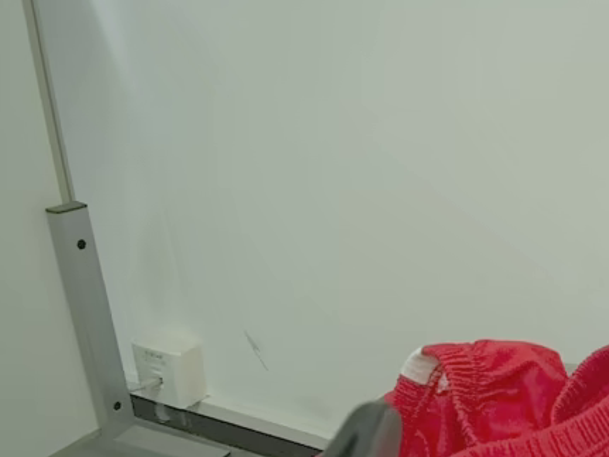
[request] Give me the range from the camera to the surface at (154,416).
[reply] Roughly 110.1 cm
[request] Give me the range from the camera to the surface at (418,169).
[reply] Roughly 76.9 cm
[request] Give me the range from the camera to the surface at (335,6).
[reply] Roughly 78.7 cm
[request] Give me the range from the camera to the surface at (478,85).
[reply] Roughly 70.4 cm
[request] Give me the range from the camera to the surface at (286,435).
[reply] Roughly 99.2 cm
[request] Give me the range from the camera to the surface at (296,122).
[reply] Roughly 85.7 cm
